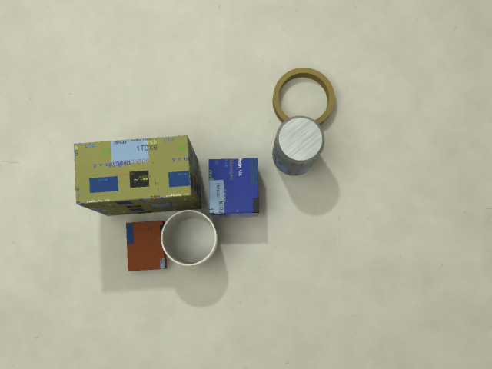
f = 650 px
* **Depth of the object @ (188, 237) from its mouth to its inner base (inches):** 4
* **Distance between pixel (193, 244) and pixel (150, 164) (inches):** 8
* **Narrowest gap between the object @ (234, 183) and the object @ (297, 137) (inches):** 1
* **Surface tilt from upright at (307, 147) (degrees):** 90
